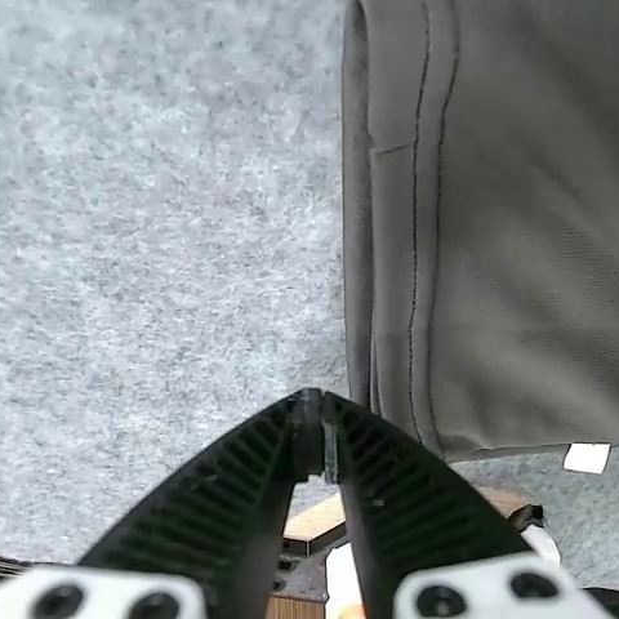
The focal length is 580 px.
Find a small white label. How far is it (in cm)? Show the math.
Pixel: (584, 457)
Opposite edges: (564, 459), (608, 459)
Apparent size = 608 - 564 = 44 px
Physical size: about 1.8 cm
Depth = focal length * physical size / apparent size = 580 * 1.8 / 44 = 23.7 cm
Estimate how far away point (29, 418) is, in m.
0.200
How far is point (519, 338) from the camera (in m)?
0.192
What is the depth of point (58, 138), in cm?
14.6
